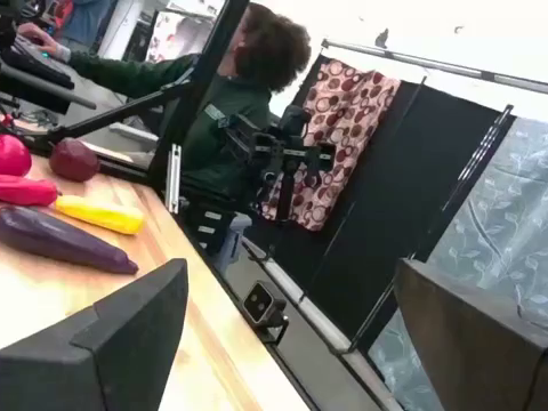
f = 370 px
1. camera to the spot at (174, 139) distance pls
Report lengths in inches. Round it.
Close to 30 inches.
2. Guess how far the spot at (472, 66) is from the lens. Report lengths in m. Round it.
Roughly 1.91 meters.
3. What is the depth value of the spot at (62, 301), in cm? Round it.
Its depth is about 34 centimeters.
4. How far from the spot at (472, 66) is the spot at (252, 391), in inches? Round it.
I get 81 inches.
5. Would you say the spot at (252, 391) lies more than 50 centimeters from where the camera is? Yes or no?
No.
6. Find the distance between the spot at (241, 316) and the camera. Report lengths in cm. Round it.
I'd say 48 centimeters.
